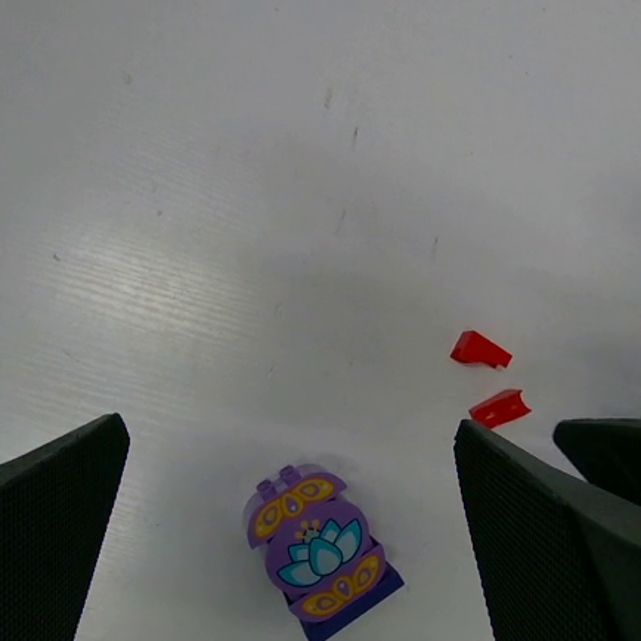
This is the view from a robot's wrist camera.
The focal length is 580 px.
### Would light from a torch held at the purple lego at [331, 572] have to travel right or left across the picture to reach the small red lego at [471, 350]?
Right.

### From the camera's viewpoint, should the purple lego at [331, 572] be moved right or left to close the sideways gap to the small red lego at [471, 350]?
Right.

